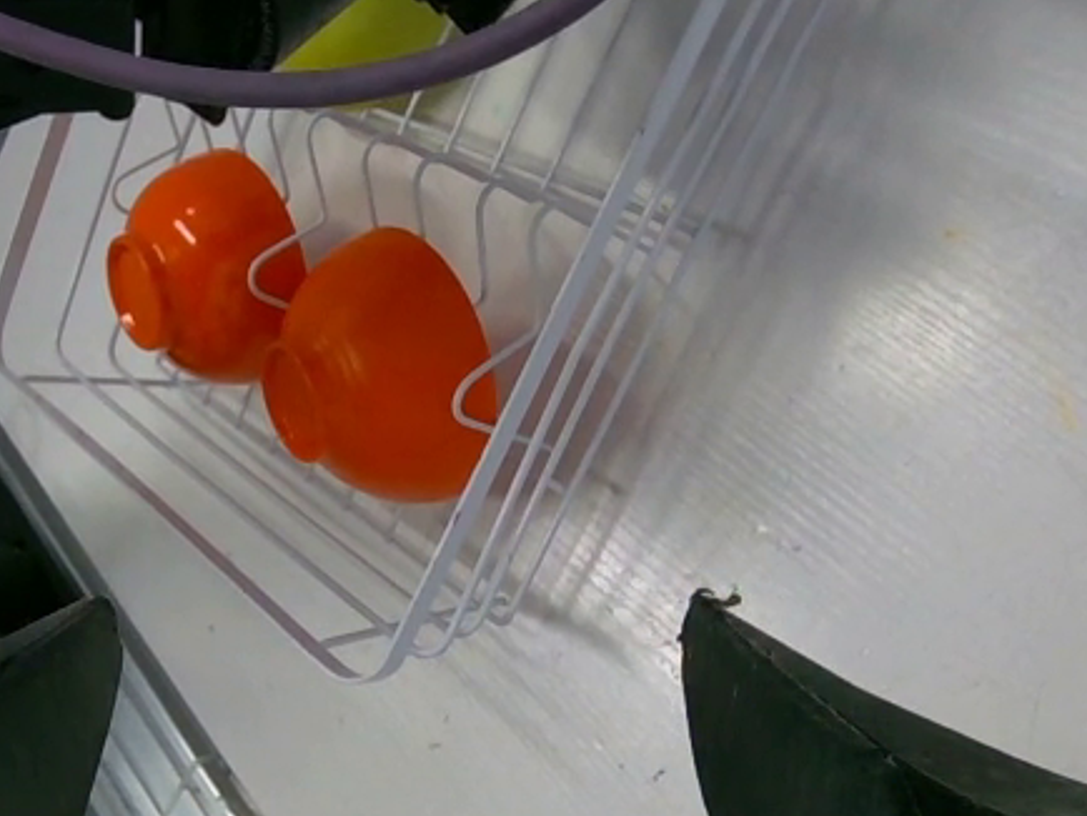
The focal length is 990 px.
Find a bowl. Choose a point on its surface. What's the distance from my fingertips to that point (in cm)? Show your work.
Where the fingertips would meet: pixel (395, 625), depth ≈ 14.9 cm
Bowl: pixel (214, 214), depth ≈ 42.5 cm
Forward = object depth − fingertip depth = 42.5 − 14.9 = 27.6 cm
Right of the fingertips ≈ -8.9 cm
Down from the fingertips ≈ -14.3 cm
Straight-line distance = √(forward² + right² + down²) = √(27.6² + (-8.9)² + (-14.3)²) = 32.3 cm
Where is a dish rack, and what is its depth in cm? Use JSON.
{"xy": [574, 176], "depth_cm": 42.7}
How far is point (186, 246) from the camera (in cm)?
42.4
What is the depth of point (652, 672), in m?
0.390
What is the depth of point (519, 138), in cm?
44.6
